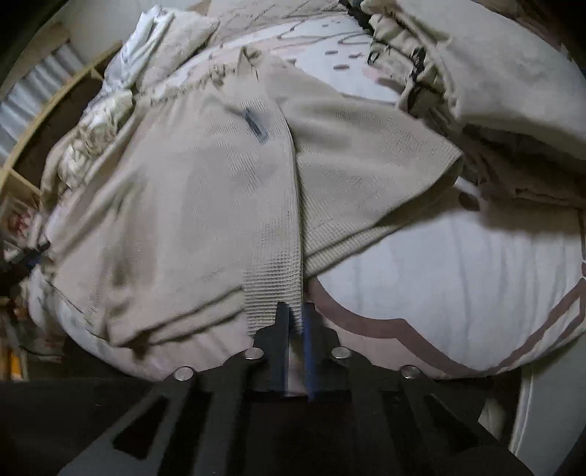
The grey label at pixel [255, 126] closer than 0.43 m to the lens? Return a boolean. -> true
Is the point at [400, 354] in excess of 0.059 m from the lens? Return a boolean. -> true
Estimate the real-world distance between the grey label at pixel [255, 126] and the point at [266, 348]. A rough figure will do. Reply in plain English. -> Taking depth into account, the grey label at pixel [255, 126] and the point at [266, 348] are 0.18 m apart.
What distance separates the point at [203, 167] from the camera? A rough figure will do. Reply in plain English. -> The point at [203, 167] appears at a camera distance of 0.18 m.
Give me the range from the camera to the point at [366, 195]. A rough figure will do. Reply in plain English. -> Along the camera's viewing axis, the point at [366, 195] is 0.12 m out.
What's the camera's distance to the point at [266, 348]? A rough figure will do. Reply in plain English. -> The point at [266, 348] has a depth from the camera of 0.08 m.
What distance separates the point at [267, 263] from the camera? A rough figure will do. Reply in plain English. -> The point at [267, 263] lies at roughly 0.13 m from the camera.
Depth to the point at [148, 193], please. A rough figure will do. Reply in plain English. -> By my estimate, the point at [148, 193] is 0.20 m from the camera.
